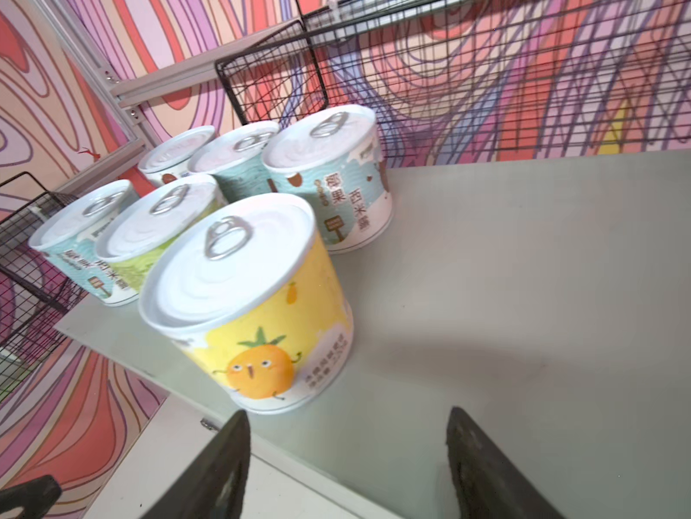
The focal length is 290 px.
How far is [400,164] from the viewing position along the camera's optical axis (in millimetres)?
438

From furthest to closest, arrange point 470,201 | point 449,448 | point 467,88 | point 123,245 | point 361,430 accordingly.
point 467,88, point 470,201, point 123,245, point 361,430, point 449,448

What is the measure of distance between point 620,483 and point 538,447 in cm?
2.0

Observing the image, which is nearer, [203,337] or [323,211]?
[203,337]

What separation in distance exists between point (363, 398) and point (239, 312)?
6.6 centimetres

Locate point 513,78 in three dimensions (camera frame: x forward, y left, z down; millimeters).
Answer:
(320, -185, -187)

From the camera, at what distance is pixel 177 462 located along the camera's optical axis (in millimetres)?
501

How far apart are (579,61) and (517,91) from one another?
5.5 cm

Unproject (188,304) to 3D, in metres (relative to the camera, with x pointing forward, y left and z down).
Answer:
(0.104, 0.056, 0.015)

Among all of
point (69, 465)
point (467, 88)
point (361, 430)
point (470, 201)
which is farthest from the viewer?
point (69, 465)

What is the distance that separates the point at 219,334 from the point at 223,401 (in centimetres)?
6.9

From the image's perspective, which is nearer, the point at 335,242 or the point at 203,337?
the point at 203,337

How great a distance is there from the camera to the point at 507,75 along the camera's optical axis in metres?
0.32

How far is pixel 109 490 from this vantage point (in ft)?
1.66

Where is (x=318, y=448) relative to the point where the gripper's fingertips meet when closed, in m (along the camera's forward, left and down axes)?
(0.023, 0.009, 0.021)

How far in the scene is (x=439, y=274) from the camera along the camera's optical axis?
0.16 meters

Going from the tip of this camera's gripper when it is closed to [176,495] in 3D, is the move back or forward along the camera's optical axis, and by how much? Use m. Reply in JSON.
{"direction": "back", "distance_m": 0.032}

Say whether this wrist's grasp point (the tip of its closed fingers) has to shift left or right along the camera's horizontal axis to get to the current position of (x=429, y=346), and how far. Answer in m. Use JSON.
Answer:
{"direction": "right", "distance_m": 0.040}

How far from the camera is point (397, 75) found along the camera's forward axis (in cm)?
36.1

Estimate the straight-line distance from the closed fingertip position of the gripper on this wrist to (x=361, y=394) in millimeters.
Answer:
34

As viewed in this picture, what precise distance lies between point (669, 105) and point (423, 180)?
27.9 cm

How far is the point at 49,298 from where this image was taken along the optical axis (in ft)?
1.50

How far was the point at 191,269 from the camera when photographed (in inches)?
4.70

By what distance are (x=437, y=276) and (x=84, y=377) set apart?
684mm

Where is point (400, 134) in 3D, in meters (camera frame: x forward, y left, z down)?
(0.409, -0.076, -0.164)

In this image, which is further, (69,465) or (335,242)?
(69,465)

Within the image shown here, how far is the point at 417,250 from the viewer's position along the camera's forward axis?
17.6 cm
